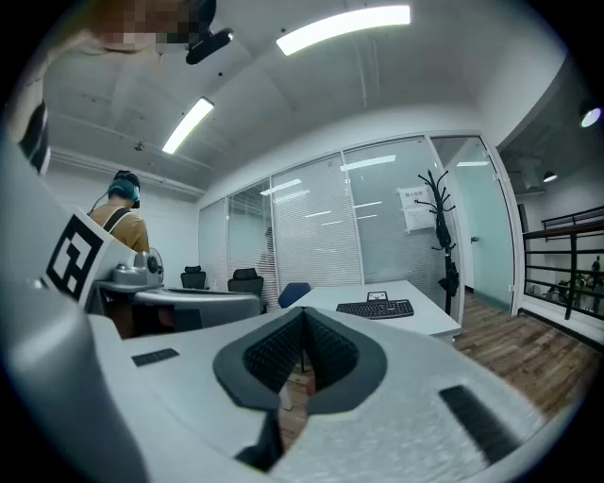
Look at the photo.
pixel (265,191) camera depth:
2.16 meters
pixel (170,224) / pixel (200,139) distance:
2.02 meters
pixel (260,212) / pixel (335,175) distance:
1.24 meters
